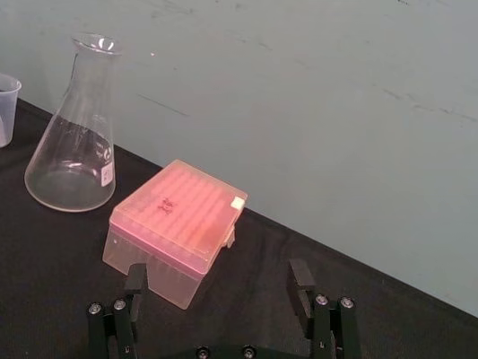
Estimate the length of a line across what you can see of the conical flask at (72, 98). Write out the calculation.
Real size ≈ 14.9 cm
Edge pixels: (68, 211), (75, 37)
Size in pixels = sqrt((75 - 68)^2 + (211 - 37)^2) = 174 px
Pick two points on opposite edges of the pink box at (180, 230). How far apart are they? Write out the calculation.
Real size ≈ 8.1 cm
Edge pixels: (127, 198), (217, 253)
Size in pixels = sqrt((217 - 127)^2 + (253 - 198)^2) = 105 px
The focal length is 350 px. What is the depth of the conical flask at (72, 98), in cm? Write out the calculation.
Distance from the camera = focal length * real size / size in pixels = 350 * 14.9 / 174 = 30.0 cm
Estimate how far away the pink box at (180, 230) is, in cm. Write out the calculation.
Distance from the camera = focal length * real size / size in pixels = 350 * 8.1 / 105 = 27.0 cm
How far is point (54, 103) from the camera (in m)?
0.773
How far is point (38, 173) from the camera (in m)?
0.311
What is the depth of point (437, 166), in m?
0.548
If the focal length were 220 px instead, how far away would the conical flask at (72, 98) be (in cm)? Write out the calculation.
Distance from the camera = focal length * real size / size in pixels = 220 * 14.9 / 174 = 18.8 cm
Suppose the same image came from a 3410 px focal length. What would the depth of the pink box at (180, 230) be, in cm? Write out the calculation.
Distance from the camera = focal length * real size / size in pixels = 3410 * 8.1 / 105 = 263.1 cm
